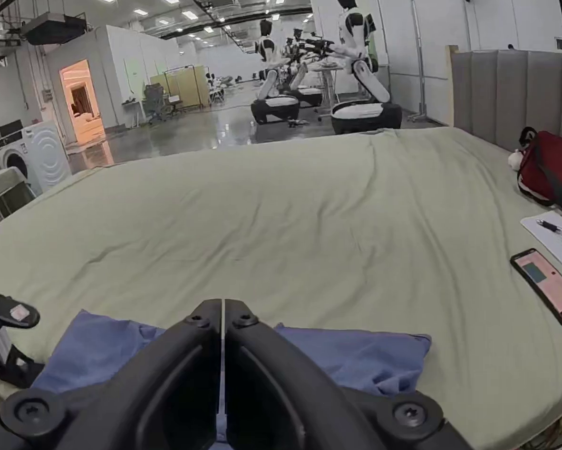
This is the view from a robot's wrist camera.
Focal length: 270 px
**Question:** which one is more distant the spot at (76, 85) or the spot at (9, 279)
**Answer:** spot at (76, 85)

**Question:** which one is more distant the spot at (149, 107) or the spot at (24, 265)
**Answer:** spot at (149, 107)

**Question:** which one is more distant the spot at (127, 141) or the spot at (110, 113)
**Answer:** spot at (110, 113)

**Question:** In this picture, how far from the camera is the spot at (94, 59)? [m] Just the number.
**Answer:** 4.95

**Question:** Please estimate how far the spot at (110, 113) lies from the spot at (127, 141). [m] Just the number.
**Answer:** 2.31

